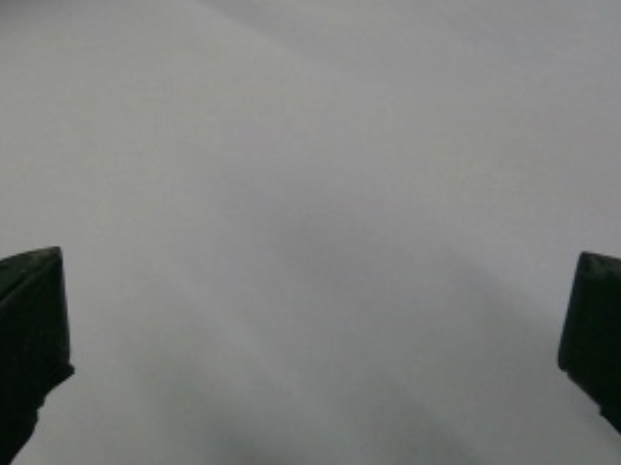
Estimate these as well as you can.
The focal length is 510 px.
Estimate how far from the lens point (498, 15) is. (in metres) 0.231 metres
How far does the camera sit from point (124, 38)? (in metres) 0.233 metres
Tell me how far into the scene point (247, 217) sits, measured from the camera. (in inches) 6.6 inches
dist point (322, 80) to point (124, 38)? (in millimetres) 102 millimetres
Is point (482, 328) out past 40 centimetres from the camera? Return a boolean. false
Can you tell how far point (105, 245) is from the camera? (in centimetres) 16.1 centimetres
